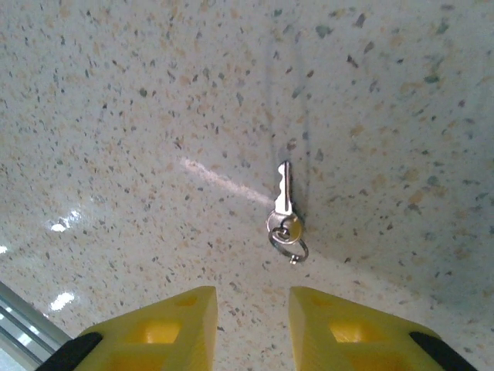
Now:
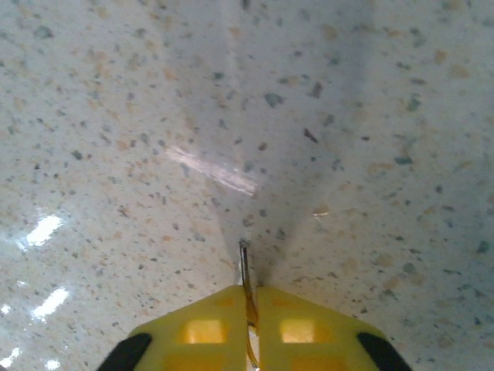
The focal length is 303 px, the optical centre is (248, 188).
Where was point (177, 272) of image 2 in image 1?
[221, 200]
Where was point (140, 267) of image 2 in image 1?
[187, 198]
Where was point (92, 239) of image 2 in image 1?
[145, 172]
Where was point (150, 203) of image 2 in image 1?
[204, 134]
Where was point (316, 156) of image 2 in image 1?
[356, 80]
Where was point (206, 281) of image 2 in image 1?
[247, 207]
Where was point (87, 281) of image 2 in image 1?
[134, 216]
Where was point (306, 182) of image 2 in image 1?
[345, 104]
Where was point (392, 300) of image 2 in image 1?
[416, 214]
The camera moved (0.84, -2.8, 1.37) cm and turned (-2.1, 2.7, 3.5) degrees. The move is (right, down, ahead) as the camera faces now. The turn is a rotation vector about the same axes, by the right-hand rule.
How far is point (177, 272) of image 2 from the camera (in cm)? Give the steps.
In image 1: (221, 200)
Lens distortion: small
Corrected for the turn = (221, 200) rotated by (2.1, -2.7, -3.5) degrees = (207, 191)
Shift in y = 191 - 272 = -81 px
Pixels from centre = 191 - 188 = 3 px
Depth = (focal length * move down - pixels from centre * move ahead) / shift = (303 * (-2.8) - 3 * 1.37) / (-81) = (-848.4 - 4.11) / (-81) = -852.51 / (-81) = 10.5 cm
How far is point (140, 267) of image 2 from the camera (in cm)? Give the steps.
In image 1: (187, 198)
Lens distortion: small
Corrected for the turn = (187, 198) rotated by (2.1, -2.7, -3.5) degrees = (172, 191)
Shift in y = 191 - 267 = -76 px
Pixels from centre = 191 - 188 = 3 px
Depth = (focal length * move down - pixels from centre * move ahead) / shift = (303 * (-2.8) - 3 * 1.37) / (-76) = (-848.4 - 4.11) / (-76) = -852.51 / (-76) = 11.2 cm
